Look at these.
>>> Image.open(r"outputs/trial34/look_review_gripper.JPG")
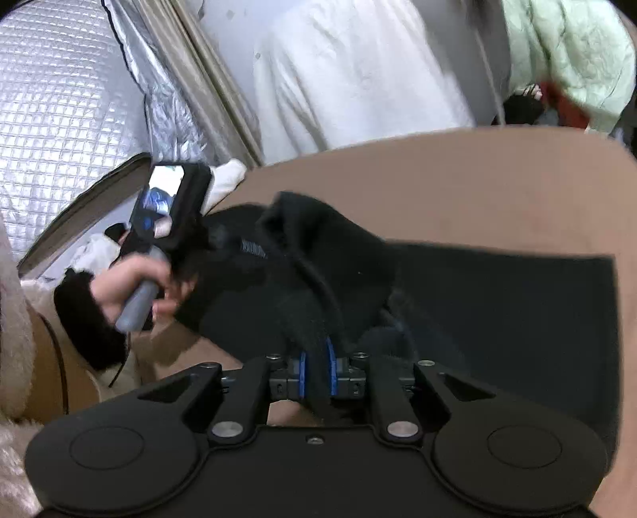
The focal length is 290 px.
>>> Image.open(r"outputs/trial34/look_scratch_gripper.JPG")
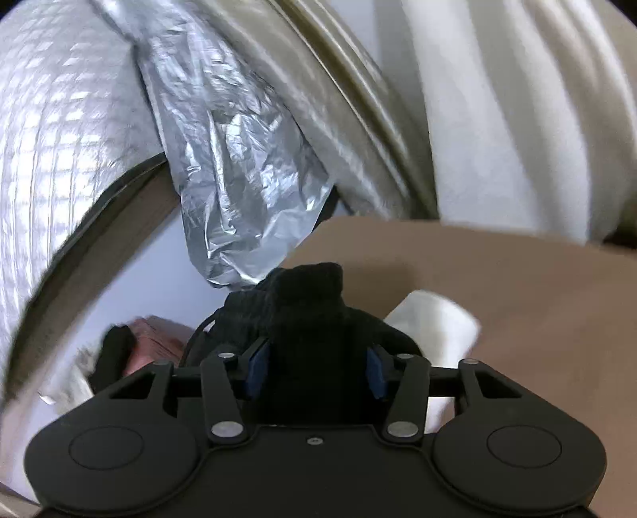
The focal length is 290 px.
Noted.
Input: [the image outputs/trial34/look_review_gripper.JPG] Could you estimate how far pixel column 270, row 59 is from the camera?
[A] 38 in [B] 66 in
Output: [A]
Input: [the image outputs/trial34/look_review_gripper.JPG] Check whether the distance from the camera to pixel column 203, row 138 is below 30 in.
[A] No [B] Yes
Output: [A]
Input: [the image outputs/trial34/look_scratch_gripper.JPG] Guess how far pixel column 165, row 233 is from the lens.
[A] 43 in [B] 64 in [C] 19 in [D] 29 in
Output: [D]
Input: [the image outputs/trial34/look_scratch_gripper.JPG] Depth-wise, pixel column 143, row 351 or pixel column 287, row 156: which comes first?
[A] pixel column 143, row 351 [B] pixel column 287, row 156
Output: [A]
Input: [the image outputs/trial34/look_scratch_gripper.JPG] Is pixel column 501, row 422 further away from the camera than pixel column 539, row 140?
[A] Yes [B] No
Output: [B]
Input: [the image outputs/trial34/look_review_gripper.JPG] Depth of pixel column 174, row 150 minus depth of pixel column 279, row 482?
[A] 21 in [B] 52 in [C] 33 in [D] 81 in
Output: [B]
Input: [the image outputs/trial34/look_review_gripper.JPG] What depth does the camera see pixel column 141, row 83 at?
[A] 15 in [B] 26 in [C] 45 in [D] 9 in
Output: [C]
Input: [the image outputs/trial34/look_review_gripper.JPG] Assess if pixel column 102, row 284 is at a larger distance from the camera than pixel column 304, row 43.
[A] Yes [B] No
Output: [B]
